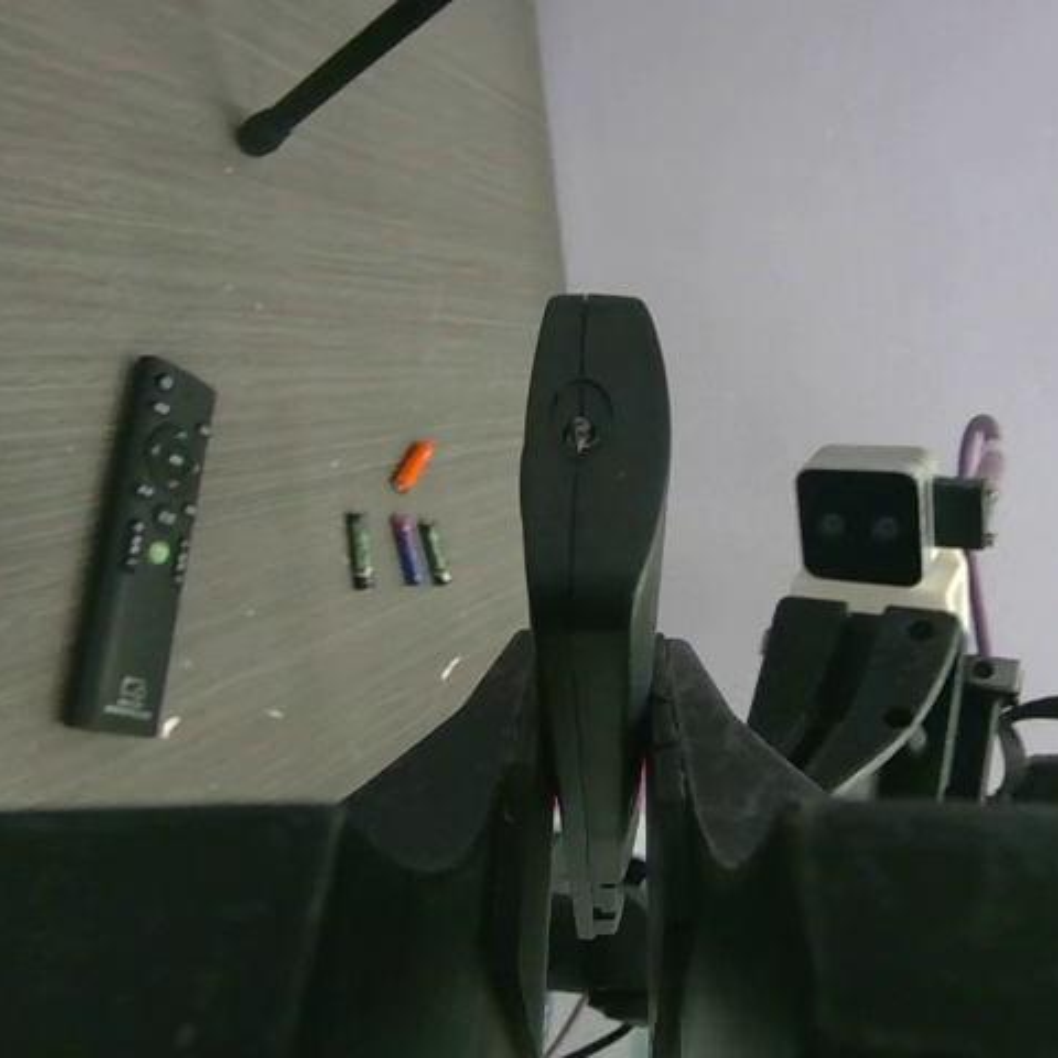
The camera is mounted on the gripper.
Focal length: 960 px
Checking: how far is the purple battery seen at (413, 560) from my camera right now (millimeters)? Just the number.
576
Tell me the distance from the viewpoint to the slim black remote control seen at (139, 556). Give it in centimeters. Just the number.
37.1
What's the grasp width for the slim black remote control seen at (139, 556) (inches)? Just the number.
1.4
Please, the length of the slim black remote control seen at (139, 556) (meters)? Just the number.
0.149
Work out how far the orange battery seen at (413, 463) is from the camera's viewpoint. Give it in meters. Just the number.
0.577
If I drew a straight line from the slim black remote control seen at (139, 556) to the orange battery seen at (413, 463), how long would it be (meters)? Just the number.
0.222
